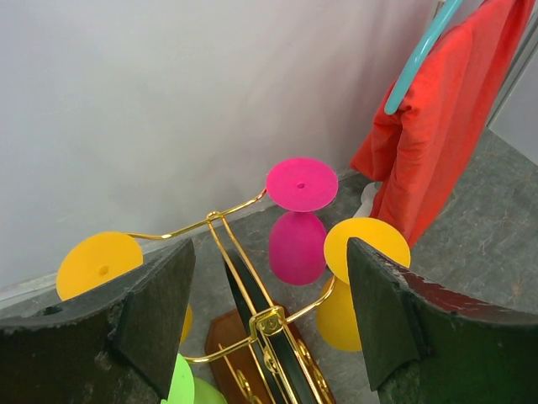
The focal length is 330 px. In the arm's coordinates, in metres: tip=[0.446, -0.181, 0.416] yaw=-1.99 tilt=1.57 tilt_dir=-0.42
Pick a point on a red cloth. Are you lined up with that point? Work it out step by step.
Red cloth: pixel (417, 149)
Where the gripper would land, going straight down: (278, 325)
Error right in the image ≈ 0.140 m
Error up in the image ≈ 0.164 m
Image right, in the arm's axes = (cos(yaw), sin(yaw)) = (cos(-1.99), sin(-1.99)) = (-0.407, -0.913)
Image up, in the arm's axes = (-sin(yaw), cos(yaw)) = (0.913, -0.407)
Move = error right × image right + error up × image up = 0.140 × (-0.407, -0.913) + 0.164 × (0.913, -0.407) = (0.093, -0.195) m
New position = tip + move = (0.446, -0.181) + (0.093, -0.195) = (0.539, -0.376) m
Length of the move = √(0.093² + (-0.195)²) = 0.216 m
Lined up (within 0.02 m)? 0.216 ≥ 0.02, so no
